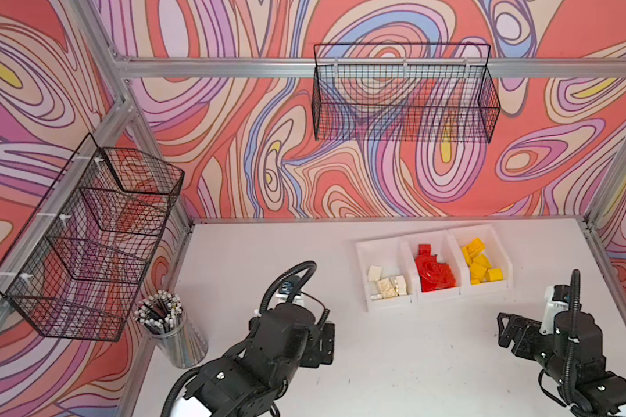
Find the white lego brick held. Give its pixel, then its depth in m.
(386, 287), 1.068 m
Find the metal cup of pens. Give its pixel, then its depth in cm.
(161, 314), 85.4 cm
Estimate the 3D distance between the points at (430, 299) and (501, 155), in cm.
44.4
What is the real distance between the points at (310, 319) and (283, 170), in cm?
70.2
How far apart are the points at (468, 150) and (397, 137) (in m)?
0.195
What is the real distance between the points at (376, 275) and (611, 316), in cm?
59.1
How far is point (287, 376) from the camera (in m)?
0.568
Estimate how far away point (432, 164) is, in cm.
116.1
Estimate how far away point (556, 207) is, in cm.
128.3
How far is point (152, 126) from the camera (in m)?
1.043
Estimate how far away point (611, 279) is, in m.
1.159
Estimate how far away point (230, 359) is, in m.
0.530
